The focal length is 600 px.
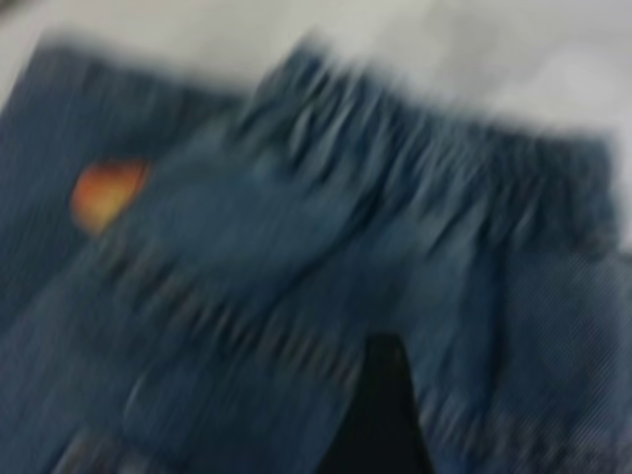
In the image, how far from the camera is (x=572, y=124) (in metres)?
0.290

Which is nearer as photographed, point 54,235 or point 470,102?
point 54,235

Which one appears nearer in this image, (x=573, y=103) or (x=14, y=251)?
(x=14, y=251)

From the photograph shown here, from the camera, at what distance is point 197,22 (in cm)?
25.4

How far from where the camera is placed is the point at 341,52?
26.8 centimetres

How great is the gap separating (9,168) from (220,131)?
7.8 cm

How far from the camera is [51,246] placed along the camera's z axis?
0.213m

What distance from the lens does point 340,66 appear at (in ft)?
0.873

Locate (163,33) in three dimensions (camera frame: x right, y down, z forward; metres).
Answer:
(-0.065, -0.086, 0.249)

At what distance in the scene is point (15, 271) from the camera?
208 millimetres

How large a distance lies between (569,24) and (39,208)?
0.260 metres

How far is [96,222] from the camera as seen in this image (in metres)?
0.219

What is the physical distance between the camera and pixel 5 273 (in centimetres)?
20.7

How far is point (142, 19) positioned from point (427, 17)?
128mm

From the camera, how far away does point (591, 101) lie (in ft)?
0.985

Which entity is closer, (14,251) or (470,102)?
(14,251)

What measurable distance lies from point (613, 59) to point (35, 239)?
0.281 meters

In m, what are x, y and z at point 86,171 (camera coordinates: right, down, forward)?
(-0.087, -0.027, 0.225)

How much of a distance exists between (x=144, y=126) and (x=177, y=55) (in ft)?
0.115

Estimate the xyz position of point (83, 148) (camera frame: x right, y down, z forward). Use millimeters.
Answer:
(-89, -36, 227)

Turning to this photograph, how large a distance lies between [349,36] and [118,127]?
109 millimetres
